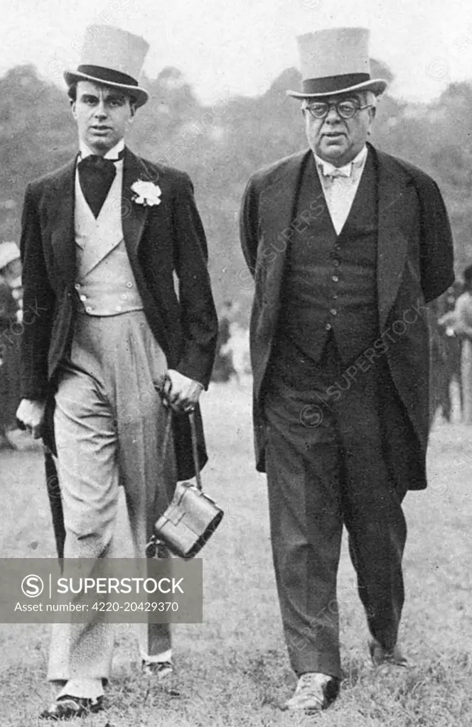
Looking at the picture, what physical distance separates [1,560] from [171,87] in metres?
2.74

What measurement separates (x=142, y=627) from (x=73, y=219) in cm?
165

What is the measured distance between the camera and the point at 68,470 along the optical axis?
16.5 feet

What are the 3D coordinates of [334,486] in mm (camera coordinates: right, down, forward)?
(385, 483, 5098)

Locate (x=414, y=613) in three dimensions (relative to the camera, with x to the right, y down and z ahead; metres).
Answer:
(0.81, 1.14, 5.94)

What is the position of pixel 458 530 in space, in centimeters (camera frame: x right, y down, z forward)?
(122, 92, 712)

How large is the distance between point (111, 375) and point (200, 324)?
17.2 inches

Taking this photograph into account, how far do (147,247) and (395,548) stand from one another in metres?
1.55

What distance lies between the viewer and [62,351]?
5.04 meters

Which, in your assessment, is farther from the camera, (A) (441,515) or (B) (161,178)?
(A) (441,515)

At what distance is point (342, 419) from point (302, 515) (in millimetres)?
401

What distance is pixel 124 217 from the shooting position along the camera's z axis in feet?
16.8

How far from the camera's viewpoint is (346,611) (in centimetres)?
599

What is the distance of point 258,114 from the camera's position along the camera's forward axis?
7902 mm

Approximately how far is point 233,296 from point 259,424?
391cm

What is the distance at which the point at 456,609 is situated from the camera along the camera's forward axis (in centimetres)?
594

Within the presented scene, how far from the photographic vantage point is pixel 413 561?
6.77 meters

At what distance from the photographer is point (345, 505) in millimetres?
5184

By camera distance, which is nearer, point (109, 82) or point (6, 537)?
point (109, 82)

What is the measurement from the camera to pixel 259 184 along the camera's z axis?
17.2 ft

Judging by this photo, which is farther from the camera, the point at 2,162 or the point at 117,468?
the point at 2,162
